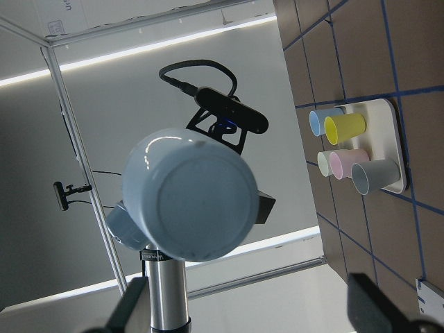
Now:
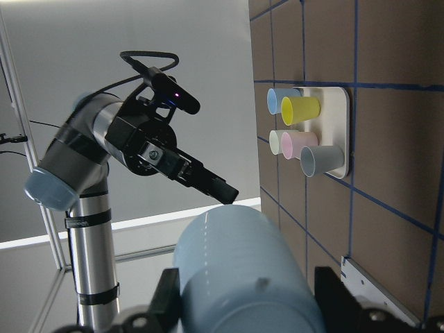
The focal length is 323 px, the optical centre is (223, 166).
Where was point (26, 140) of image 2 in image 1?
[90, 189]
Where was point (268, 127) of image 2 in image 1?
[315, 150]
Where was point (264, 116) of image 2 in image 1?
[309, 139]
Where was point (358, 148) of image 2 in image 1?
[413, 158]
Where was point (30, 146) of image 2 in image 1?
[94, 194]
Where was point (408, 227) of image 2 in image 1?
out of view
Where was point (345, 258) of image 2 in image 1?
[419, 281]
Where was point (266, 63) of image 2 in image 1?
[305, 87]
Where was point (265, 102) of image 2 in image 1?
[308, 125]
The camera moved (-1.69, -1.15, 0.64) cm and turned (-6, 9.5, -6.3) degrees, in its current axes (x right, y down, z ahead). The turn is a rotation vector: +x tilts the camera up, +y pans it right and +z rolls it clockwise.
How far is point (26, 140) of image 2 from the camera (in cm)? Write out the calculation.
In image 1: (90, 189)
Lens distortion: small
With the camera's turn undone = (90, 189) rotated by (6, -9.5, 6.3) degrees = (22, 136)
Disparity in x = 22 - 26 = -4 px, too small to triangulate
Depth by eye ~ 124.9 cm
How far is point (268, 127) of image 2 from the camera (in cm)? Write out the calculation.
In image 1: (315, 150)
Lens distortion: small
With the camera's turn undone = (315, 150) rotated by (6, -9.5, 6.3) degrees = (263, 124)
Disparity in x = 263 - 268 = -5 px, too small to triangulate
Depth by eye ~ 126.3 cm
